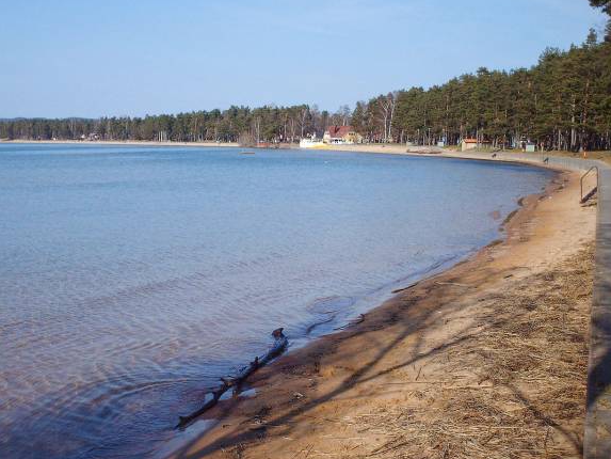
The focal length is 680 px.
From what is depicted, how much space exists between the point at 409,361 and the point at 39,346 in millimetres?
5620

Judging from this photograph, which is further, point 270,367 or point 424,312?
point 424,312

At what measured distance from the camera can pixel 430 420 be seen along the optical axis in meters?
5.92

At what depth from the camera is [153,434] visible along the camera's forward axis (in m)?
7.07

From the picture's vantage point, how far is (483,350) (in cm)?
795

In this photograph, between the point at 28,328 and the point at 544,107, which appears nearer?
the point at 28,328

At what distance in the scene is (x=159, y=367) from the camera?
9.20m

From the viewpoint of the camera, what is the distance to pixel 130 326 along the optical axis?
11300mm

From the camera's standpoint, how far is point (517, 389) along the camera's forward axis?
6.33 m

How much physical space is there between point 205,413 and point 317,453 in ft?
6.92

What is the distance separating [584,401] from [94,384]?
5.79 m

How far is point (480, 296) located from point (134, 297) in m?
6.63

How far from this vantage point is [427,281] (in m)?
14.3

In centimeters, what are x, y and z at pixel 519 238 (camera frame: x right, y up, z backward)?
(616, -26, -1973)

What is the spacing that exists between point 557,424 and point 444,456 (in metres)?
0.97

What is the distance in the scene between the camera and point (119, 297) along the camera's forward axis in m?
13.6

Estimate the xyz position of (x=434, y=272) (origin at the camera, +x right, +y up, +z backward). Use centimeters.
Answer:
(294, -98, -1565)

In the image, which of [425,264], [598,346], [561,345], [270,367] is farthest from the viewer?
[425,264]

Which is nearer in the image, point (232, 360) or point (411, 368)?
point (411, 368)

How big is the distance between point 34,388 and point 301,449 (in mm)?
4264

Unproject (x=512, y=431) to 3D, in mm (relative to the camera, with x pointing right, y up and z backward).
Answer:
(1602, -1565, -5335)

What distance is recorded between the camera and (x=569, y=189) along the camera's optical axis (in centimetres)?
3595

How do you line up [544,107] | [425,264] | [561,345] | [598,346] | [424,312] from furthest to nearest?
1. [544,107]
2. [425,264]
3. [424,312]
4. [561,345]
5. [598,346]
